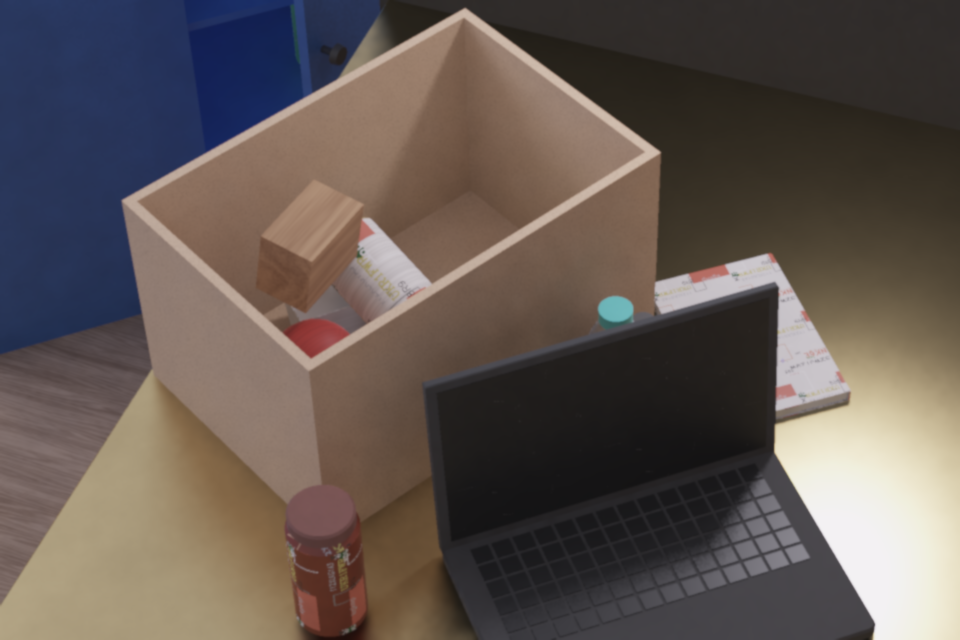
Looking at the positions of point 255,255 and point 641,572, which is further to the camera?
point 255,255

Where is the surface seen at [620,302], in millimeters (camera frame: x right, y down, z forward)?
(122, -15, 2091)

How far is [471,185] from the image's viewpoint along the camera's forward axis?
92.51 inches

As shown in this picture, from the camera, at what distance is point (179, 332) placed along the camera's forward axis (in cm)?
209.4

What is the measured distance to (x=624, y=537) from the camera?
6.709ft

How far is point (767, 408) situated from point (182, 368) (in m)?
0.51

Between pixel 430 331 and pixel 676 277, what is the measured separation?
13.86 inches

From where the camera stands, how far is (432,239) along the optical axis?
7.581 feet

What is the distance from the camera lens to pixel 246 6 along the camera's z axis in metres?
3.17

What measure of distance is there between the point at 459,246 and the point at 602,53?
317mm

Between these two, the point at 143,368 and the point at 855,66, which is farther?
the point at 143,368

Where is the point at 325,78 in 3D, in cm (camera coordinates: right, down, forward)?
(-19.0, -29.7, 297.3)

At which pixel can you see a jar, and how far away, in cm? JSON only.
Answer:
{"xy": [326, 560], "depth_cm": 191.6}

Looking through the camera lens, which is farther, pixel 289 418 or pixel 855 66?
pixel 855 66

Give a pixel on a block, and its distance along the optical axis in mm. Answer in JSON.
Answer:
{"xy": [309, 246], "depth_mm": 2034}

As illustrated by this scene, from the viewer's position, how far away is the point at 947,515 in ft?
6.79

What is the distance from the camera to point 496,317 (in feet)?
6.70

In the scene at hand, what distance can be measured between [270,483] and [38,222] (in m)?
1.27

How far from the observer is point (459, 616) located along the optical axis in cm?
200.9
